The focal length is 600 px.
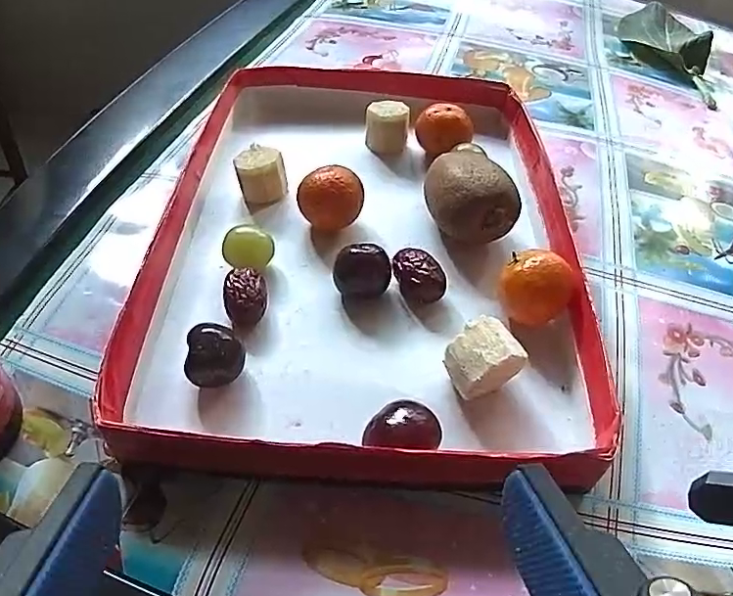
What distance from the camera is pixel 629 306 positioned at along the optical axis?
30.5cm

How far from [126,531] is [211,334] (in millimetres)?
89

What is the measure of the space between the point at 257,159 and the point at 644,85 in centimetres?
38.4

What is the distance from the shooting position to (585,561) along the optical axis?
85 mm

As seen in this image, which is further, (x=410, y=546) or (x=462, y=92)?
(x=462, y=92)

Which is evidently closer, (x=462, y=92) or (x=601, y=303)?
(x=601, y=303)

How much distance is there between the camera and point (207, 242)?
0.318m

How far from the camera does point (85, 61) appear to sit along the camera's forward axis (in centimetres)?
163.0

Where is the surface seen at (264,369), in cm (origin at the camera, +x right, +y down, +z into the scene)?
(-4.5, 3.1, 26.1)

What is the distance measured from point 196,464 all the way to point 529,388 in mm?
148

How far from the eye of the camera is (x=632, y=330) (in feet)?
0.962

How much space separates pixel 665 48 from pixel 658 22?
2.06 inches

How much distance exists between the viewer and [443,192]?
308 mm

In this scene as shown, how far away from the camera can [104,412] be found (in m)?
0.214

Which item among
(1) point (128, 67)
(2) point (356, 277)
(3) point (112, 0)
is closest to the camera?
(2) point (356, 277)

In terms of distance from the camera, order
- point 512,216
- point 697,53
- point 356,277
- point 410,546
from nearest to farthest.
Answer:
point 410,546, point 356,277, point 512,216, point 697,53

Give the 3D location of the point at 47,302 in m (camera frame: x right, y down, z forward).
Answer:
(-0.166, 0.002, 0.285)

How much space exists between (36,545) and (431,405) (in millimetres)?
191

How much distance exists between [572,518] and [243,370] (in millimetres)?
179

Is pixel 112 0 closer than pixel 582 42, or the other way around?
pixel 582 42

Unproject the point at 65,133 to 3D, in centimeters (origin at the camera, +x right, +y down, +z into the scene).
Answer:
(-98.9, -55.4, 177.2)

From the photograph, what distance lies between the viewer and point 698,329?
0.297 meters

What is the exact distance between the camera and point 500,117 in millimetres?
412
